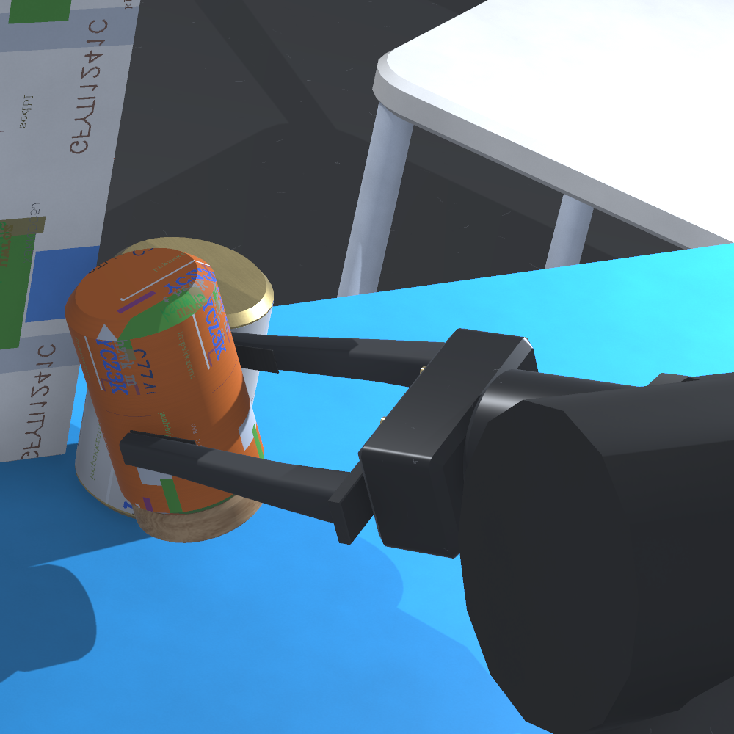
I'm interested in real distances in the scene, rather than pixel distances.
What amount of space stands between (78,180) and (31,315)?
6.8cm

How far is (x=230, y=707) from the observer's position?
122.5cm

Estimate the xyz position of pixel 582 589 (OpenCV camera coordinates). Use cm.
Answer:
(6.3, 6.5, 86.9)

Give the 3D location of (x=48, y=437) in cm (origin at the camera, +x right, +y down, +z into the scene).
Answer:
(-14.5, 3.2, 134.7)

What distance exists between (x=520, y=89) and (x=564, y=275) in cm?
56.3

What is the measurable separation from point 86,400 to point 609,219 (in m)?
1.724

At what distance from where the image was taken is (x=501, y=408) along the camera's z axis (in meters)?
1.137

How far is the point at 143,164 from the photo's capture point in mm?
2911

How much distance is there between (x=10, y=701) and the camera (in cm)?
120.1

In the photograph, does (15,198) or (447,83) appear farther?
(447,83)

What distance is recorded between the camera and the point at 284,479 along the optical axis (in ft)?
3.828

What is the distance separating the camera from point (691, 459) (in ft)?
2.837

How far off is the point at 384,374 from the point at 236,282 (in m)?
0.104

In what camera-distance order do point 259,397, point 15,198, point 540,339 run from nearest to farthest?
point 15,198 < point 259,397 < point 540,339

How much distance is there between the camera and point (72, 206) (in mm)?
1282

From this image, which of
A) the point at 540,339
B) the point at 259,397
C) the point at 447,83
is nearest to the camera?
the point at 259,397

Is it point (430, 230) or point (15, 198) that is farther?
point (430, 230)

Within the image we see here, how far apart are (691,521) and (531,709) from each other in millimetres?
88

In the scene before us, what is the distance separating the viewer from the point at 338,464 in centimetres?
139.5

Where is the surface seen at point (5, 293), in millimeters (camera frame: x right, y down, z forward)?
(-157, -32, 1291)

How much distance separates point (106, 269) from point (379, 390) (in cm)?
26.3

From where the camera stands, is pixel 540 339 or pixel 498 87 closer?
pixel 540 339

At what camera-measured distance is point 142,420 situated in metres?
1.215
